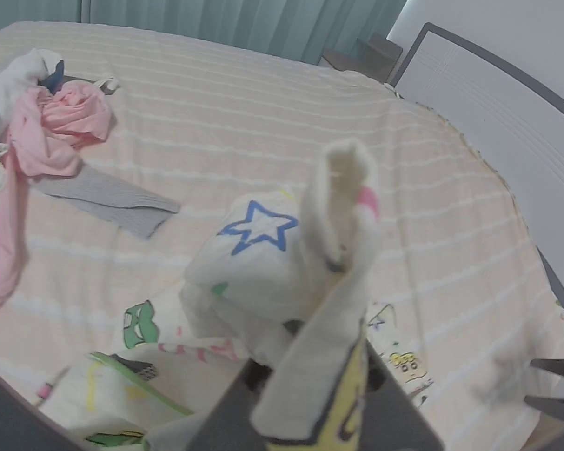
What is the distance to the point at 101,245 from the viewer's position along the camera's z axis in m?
0.274

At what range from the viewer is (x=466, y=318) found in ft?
1.179

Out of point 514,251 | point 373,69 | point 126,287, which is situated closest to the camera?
point 126,287

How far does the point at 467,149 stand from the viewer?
2.137ft

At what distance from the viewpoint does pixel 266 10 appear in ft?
3.057

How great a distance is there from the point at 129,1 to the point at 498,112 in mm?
1744

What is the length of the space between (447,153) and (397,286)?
1.539ft

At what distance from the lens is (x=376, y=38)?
1134 mm

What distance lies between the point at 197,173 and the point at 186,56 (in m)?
0.558

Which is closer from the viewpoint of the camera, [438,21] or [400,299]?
[400,299]

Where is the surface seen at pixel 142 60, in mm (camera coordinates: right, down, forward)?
(-437, -462, 563)

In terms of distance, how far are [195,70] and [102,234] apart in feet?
1.889

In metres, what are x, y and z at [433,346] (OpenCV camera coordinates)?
(0.222, 0.197, 0.317)

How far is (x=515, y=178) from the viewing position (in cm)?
61.1

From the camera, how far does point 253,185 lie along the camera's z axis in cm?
41.3

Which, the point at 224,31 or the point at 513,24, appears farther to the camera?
the point at 224,31

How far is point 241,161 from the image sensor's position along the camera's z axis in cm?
44.0

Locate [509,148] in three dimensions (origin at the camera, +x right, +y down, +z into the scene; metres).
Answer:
(0.830, -0.241, 0.614)

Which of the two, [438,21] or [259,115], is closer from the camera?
[259,115]

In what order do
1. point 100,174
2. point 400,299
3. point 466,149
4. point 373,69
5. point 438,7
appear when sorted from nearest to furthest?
point 100,174 < point 400,299 < point 466,149 < point 438,7 < point 373,69

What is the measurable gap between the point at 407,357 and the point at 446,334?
0.122 m

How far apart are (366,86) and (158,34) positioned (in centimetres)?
94.9

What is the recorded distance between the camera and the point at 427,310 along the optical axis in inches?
13.91
